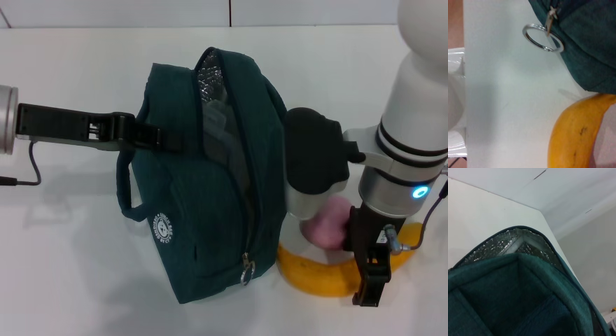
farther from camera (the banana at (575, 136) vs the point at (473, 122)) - The point at (473, 122).
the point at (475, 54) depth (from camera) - 232 millimeters.
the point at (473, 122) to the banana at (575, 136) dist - 109 millimeters.
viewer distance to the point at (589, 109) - 194 millimeters.
